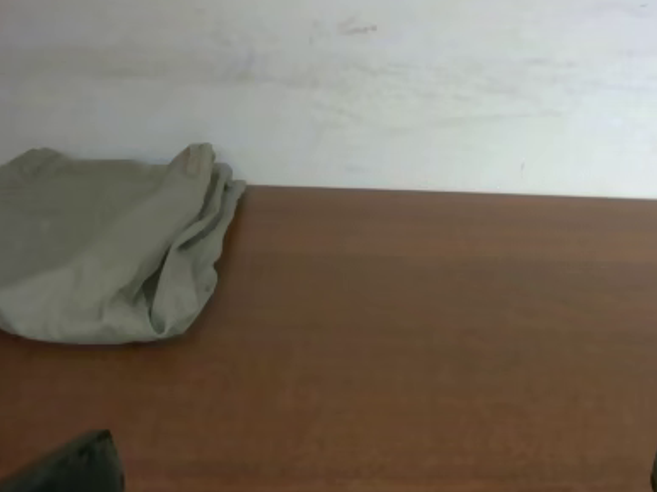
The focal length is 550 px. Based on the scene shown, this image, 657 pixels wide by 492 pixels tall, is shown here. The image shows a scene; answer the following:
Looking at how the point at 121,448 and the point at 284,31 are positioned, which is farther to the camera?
the point at 284,31

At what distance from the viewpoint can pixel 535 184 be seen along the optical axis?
0.60 metres

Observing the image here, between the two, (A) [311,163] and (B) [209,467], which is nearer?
(B) [209,467]

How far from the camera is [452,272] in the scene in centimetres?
47.2

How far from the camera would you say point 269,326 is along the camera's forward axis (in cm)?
41.6

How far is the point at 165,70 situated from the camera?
1.962ft

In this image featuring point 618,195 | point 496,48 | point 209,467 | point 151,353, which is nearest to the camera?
point 209,467

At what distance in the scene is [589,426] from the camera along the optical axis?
12.31 inches

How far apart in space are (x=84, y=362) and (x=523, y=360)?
0.30 metres

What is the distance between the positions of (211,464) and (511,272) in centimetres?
29.3

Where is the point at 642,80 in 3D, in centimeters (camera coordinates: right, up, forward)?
(32.3, 17.1, 53.7)

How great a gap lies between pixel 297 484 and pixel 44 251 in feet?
1.00

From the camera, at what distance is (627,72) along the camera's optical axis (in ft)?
1.76

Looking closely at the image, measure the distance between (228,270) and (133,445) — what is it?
0.19 meters

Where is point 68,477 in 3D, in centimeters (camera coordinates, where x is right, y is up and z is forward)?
(-3.7, -3.3, 8.2)

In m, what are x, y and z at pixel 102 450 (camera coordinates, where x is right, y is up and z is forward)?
(-0.036, -0.033, 0.093)

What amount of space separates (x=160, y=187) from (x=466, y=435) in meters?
0.38

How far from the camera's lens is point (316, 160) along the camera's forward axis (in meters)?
0.62

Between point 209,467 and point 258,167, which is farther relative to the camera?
point 258,167

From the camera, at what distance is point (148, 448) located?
319mm

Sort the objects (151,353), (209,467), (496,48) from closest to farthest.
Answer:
(209,467) < (151,353) < (496,48)

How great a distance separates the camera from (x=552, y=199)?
598 millimetres

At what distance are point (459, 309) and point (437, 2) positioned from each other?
12.01 inches
